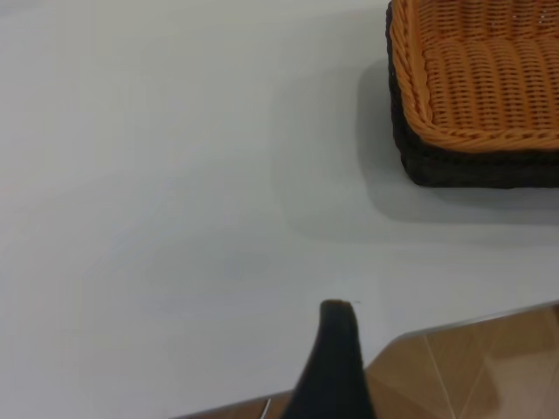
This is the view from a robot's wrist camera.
The estimated depth of the spot at pixel x=409, y=182 from the camera is 55 cm.
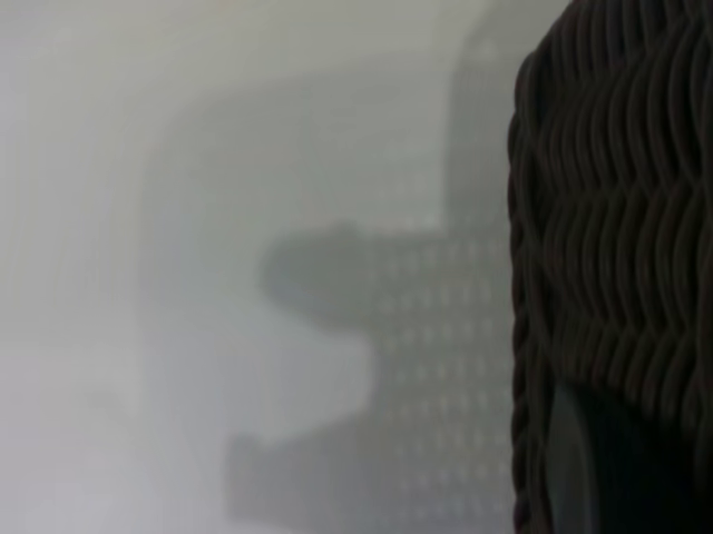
The estimated depth of the spot at pixel x=139, y=456 from the camera is 24 cm.
